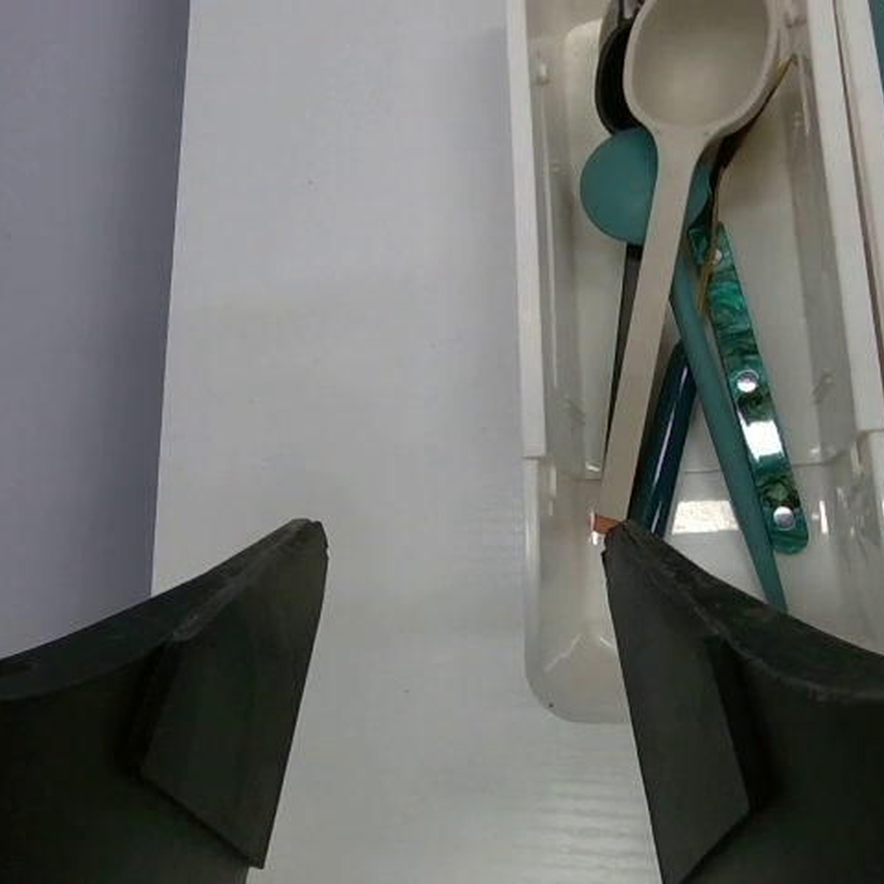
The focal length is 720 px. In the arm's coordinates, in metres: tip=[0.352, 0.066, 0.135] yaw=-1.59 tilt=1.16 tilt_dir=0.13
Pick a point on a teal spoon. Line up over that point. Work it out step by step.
Teal spoon: pixel (619, 174)
Spot straight below the gripper: (535, 558)
Offset right in the picture ≈ 0.029 m
Offset up in the picture ≈ 0.126 m
Picture right, in the arm's axes = (cos(yaw), sin(yaw)) = (cos(-1.59), sin(-1.59)) = (-0.019, -1.000)
Picture up, in the arm's axes = (-sin(yaw), cos(yaw)) = (1.000, -0.019)
Move = offset right × picture right + offset up × picture up = 0.029 × (-0.019, -1.000) + 0.126 × (1.000, -0.019) = (0.125, -0.031) m
Target = tip + move = (0.352, 0.066) + (0.125, -0.031) = (0.477, 0.035) m
Length of the move = √(0.125² + (-0.031)²) = 0.129 m
Lined up before moving (within 0.02 m)? 0.129 ≥ 0.02, so no
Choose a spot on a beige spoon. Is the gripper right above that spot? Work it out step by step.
Beige spoon: pixel (700, 56)
Spot straight below the gripper: (535, 558)
Offset right in the picture ≈ 0.058 m
Offset up in the picture ≈ 0.153 m
Picture right, in the arm's axes = (cos(yaw), sin(yaw)) = (cos(-1.59), sin(-1.59)) = (-0.019, -1.000)
Picture up, in the arm's axes = (-sin(yaw), cos(yaw)) = (1.000, -0.019)
Move = offset right × picture right + offset up × picture up = 0.058 × (-0.019, -1.000) + 0.153 × (1.000, -0.019) = (0.152, -0.061) m
Target = tip + move = (0.352, 0.066) + (0.152, -0.061) = (0.504, 0.005) m
Length of the move = √(0.152² + (-0.061)²) = 0.164 m
Lined up (within 0.02 m)? 0.164 ≥ 0.02, so no
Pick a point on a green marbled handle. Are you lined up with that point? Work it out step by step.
Green marbled handle: pixel (743, 363)
Spot straight below the gripper: (535, 558)
Offset right in the picture ≈ 0.062 m
Offset up in the picture ≈ 0.065 m
Picture right, in the arm's axes = (cos(yaw), sin(yaw)) = (cos(-1.59), sin(-1.59)) = (-0.019, -1.000)
Picture up, in the arm's axes = (-sin(yaw), cos(yaw)) = (1.000, -0.019)
Move = offset right × picture right + offset up × picture up = 0.062 × (-0.019, -1.000) + 0.065 × (1.000, -0.019) = (0.064, -0.063) m
Target = tip + move = (0.352, 0.066) + (0.064, -0.063) = (0.416, 0.003) m
Length of the move = √(0.064² + (-0.063)²) = 0.090 m
Lined up (within 0.02 m)? 0.090 ≥ 0.02, so no
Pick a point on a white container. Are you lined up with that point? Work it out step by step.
White container: pixel (796, 221)
Spot straight below the gripper: (535, 558)
Offset right in the picture ≈ 0.085 m
Offset up in the picture ≈ 0.118 m
Picture right, in the arm's axes = (cos(yaw), sin(yaw)) = (cos(-1.59), sin(-1.59)) = (-0.019, -1.000)
Picture up, in the arm's axes = (-sin(yaw), cos(yaw)) = (1.000, -0.019)
Move = offset right × picture right + offset up × picture up = 0.085 × (-0.019, -1.000) + 0.118 × (1.000, -0.019) = (0.116, -0.087) m
Target = tip + move = (0.352, 0.066) + (0.116, -0.087) = (0.468, -0.021) m
Length of the move = √(0.116² + (-0.087)²) = 0.145 m
Lined up (within 0.02 m)? 0.145 ≥ 0.02, so no
